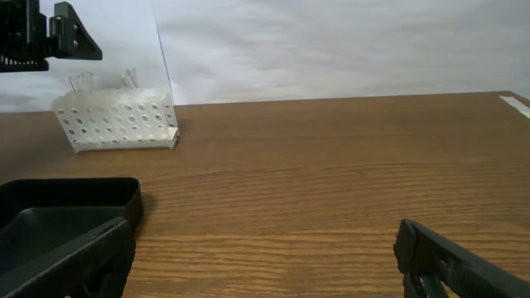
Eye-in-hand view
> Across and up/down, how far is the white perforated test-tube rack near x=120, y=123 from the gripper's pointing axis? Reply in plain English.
Aligning the claw with the white perforated test-tube rack near x=120, y=123 in the gripper's own frame takes 9.7 inches left and 3.9 inches down.
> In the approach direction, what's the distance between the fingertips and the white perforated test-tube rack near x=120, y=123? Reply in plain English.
Roughly 13.4 inches.
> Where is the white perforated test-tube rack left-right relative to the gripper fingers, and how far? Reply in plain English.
Roughly 9.7 inches left for the white perforated test-tube rack.
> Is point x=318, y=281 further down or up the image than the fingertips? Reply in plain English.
In the image, point x=318, y=281 appears further down.
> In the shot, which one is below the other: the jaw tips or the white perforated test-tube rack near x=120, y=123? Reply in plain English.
In the shot, the jaw tips are below the white perforated test-tube rack near x=120, y=123.
